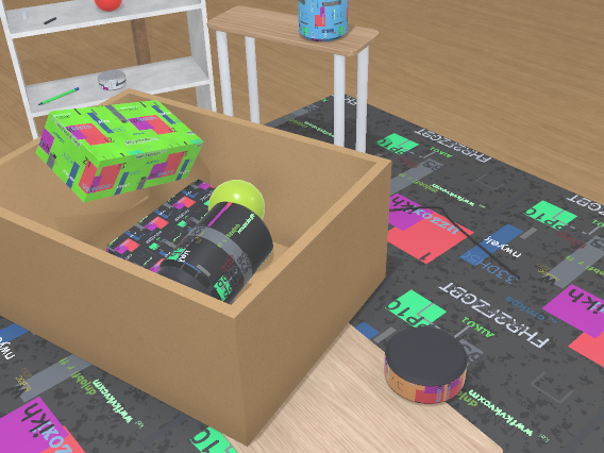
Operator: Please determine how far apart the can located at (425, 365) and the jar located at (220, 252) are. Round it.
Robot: 24 centimetres
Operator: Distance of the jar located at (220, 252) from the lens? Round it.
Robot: 75 centimetres
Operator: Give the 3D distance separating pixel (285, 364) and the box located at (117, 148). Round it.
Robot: 31 centimetres
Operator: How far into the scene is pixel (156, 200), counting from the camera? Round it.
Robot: 107 centimetres
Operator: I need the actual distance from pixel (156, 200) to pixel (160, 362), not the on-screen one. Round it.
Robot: 39 centimetres
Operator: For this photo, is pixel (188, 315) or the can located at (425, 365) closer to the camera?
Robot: pixel (188, 315)
